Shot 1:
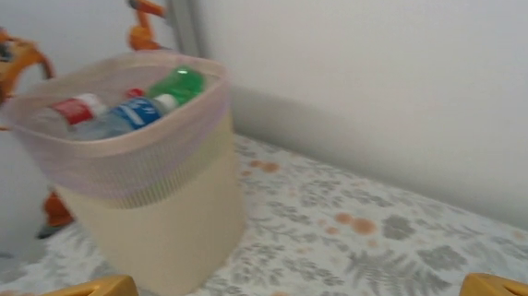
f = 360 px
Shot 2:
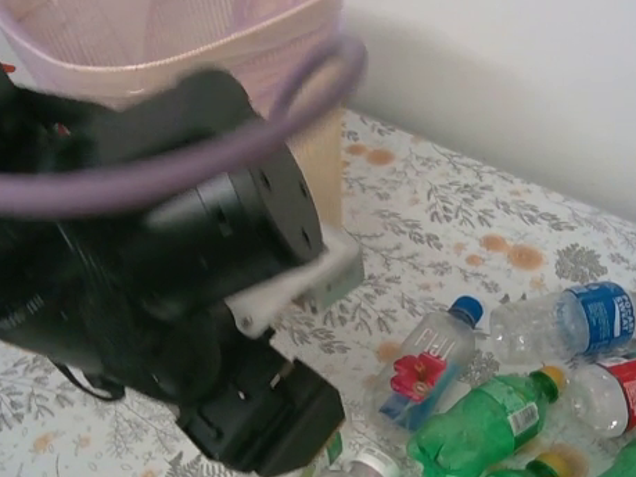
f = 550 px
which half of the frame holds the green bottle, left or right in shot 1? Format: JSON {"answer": "left"}
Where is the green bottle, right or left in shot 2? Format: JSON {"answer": "right"}
